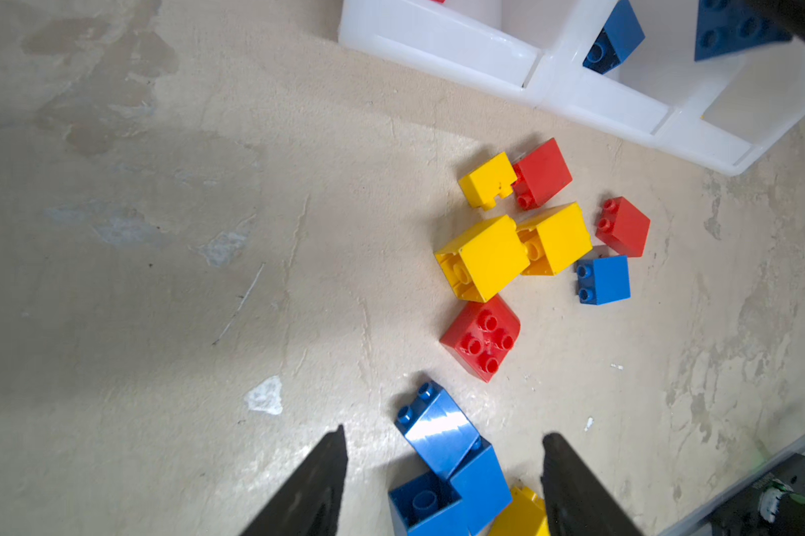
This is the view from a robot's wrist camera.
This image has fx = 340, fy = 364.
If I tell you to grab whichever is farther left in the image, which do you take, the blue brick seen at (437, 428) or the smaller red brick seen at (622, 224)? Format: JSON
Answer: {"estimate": "the blue brick"}
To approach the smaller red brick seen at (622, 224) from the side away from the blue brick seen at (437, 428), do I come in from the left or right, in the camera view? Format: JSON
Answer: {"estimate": "right"}
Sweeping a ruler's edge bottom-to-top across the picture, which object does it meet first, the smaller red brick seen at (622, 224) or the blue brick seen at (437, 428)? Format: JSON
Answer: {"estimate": "the blue brick"}
